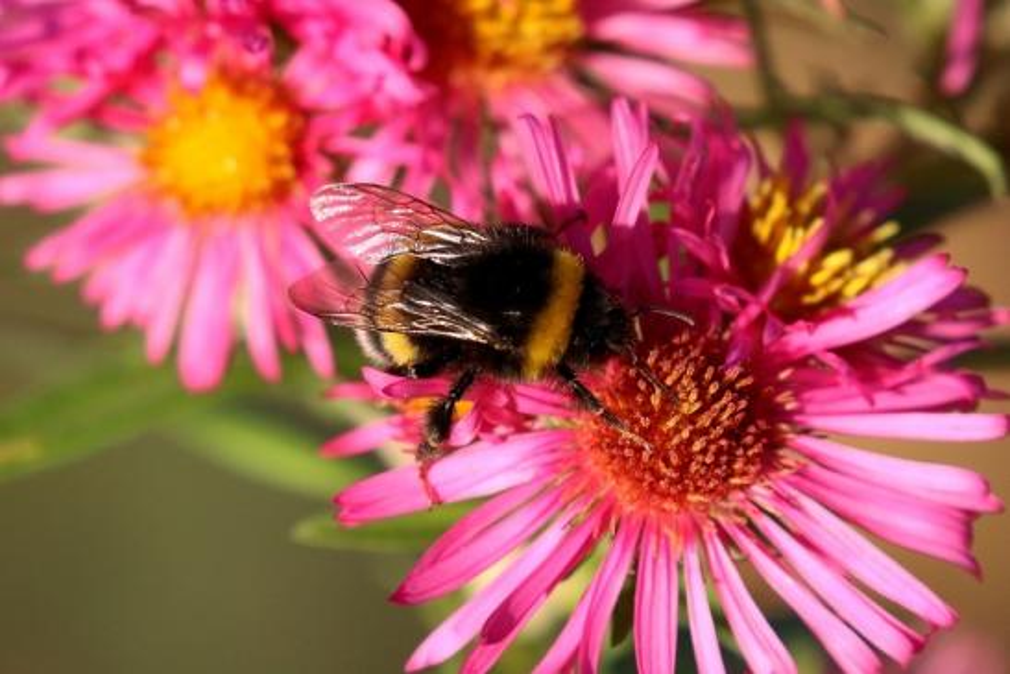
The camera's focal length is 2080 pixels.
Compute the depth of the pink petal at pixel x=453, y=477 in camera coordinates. 4.4 inches.
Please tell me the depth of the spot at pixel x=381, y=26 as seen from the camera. That's 4.6 inches.
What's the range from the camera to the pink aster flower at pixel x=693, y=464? 4.5 inches from the camera.
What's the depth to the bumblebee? Approximately 4.3 inches.
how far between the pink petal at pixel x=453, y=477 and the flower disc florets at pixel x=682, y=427 Approximately 0.5 inches.
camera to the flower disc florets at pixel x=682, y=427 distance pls About 4.5 inches from the camera.
